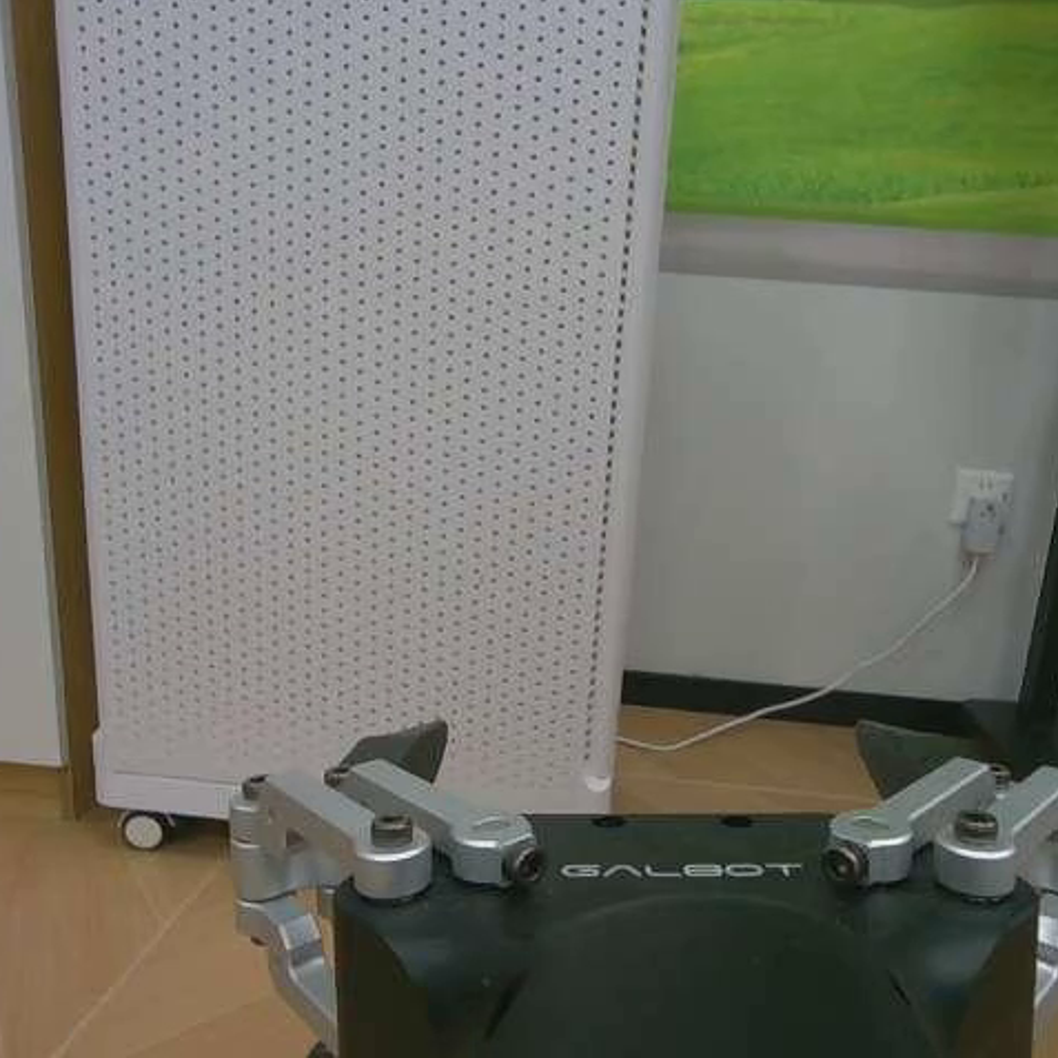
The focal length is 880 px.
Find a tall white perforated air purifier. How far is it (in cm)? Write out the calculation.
Pixel: (367, 214)
Opposite edges: (83, 404), (644, 404)
Size in pixels = 644 - 83 = 561 px
Actual size ≈ 54.5 cm
Distance = focal length × actual size / size in pixels = 880 × 54.5 / 561 = 85.5 cm
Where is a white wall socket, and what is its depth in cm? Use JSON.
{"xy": [972, 482], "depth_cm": 132.1}
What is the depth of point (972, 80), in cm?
119.8
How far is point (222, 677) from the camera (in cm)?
90.3
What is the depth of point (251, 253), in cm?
80.2
